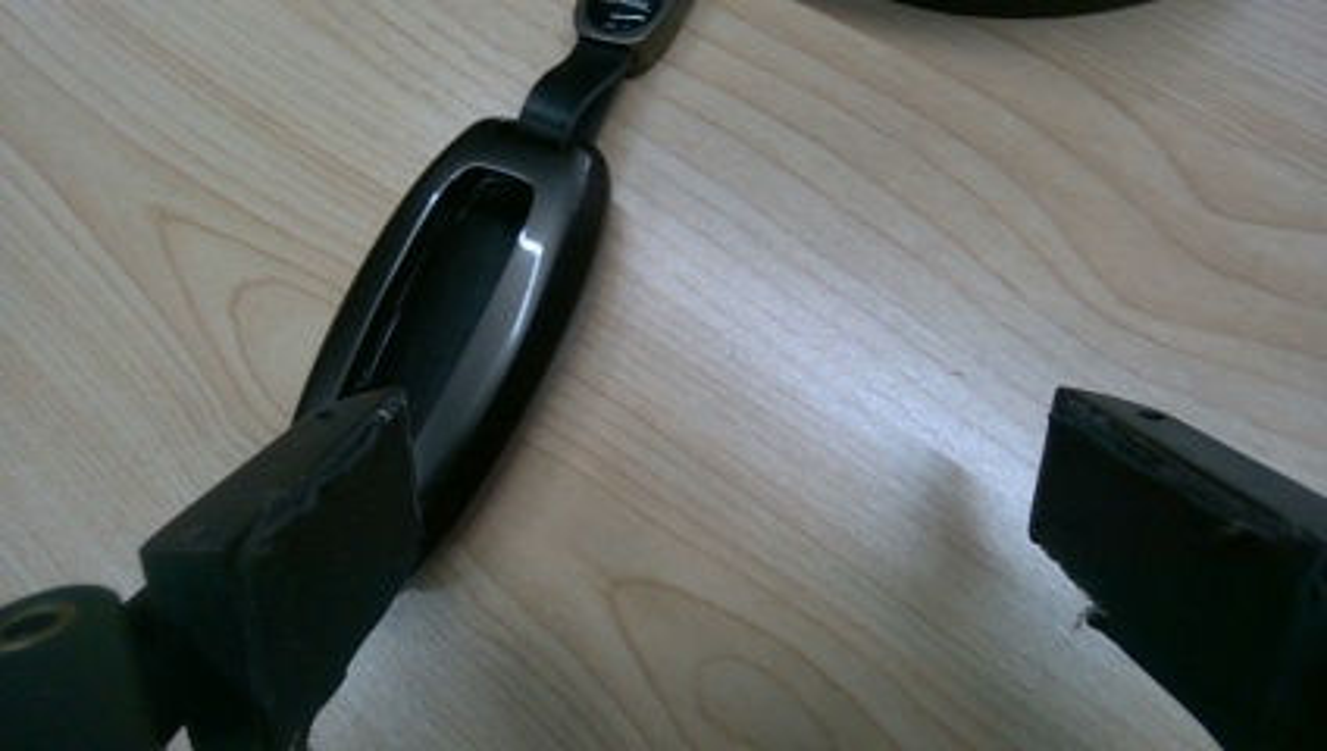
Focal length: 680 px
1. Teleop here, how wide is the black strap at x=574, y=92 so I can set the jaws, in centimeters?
1.2 cm
